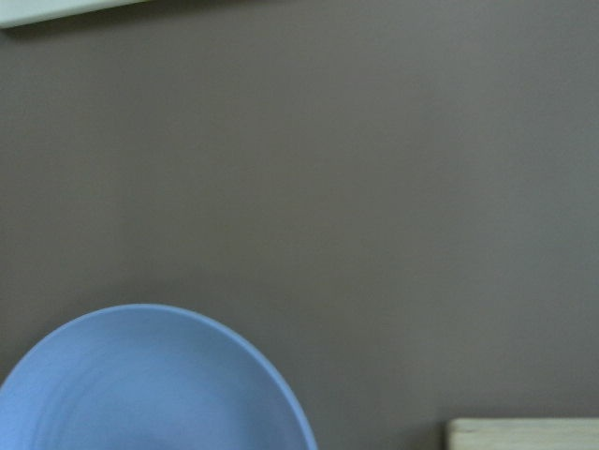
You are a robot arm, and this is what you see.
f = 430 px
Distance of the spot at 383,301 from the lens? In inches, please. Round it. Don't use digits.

ten inches

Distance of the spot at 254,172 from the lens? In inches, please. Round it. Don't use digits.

eleven inches

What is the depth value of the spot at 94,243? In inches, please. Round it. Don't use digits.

twelve inches

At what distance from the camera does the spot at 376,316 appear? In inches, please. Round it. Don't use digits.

ten inches

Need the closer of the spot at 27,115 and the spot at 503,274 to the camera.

the spot at 503,274

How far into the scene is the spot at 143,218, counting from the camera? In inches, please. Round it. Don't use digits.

eleven inches

